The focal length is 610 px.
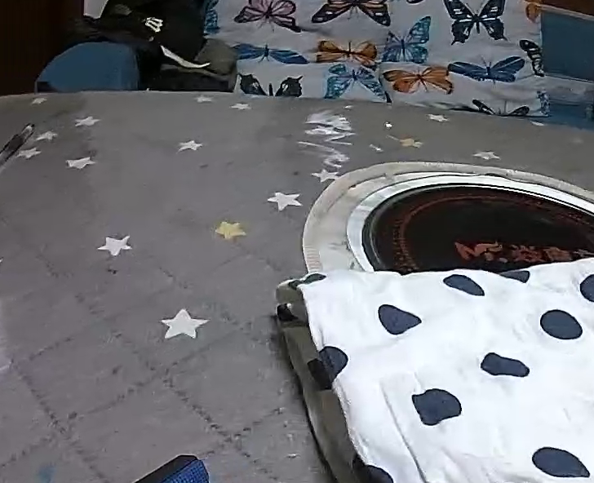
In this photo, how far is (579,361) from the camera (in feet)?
0.819

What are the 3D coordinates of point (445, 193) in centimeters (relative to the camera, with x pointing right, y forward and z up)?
(12.1, 48.9, 4.0)

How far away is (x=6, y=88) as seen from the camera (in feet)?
7.778

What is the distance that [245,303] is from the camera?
1.090ft

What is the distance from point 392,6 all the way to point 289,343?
186.2 centimetres

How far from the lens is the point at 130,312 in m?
0.321

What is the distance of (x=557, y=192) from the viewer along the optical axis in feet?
1.700

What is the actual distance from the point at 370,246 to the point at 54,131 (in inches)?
14.27

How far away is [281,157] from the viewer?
525 millimetres

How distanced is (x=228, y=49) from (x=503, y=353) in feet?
5.420

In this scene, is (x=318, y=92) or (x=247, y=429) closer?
(x=247, y=429)

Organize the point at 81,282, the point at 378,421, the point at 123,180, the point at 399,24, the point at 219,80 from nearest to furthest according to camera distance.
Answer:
the point at 378,421 < the point at 81,282 < the point at 123,180 < the point at 219,80 < the point at 399,24

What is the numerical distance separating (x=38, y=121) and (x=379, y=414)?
53.6cm

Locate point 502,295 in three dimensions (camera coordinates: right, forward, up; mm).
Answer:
(103, 293, -27)

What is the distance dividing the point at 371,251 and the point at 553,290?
131mm

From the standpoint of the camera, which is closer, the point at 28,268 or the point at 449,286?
the point at 449,286

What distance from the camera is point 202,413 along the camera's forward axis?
0.258 m

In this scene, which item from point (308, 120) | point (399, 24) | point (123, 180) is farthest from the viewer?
point (399, 24)

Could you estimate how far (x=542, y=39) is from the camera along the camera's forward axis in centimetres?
194.4

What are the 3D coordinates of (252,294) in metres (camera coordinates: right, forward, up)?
(-0.025, 0.341, -0.029)

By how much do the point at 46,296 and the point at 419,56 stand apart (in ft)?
5.970

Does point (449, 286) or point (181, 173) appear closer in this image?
point (449, 286)

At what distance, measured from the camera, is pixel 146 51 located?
1590 millimetres
